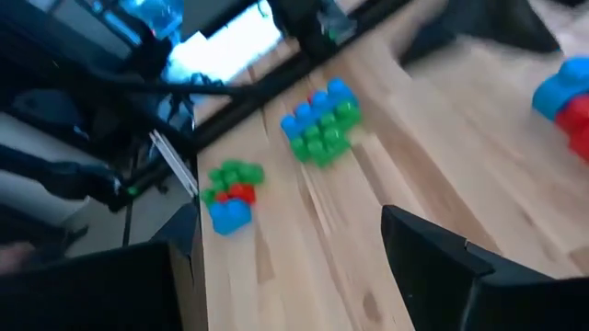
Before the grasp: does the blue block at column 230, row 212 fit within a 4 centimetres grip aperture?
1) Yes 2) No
2
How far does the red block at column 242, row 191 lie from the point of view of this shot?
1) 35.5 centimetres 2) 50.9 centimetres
2
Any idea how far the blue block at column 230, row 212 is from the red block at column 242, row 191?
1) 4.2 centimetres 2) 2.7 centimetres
1
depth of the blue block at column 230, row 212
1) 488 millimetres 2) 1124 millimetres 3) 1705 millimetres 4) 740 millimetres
1
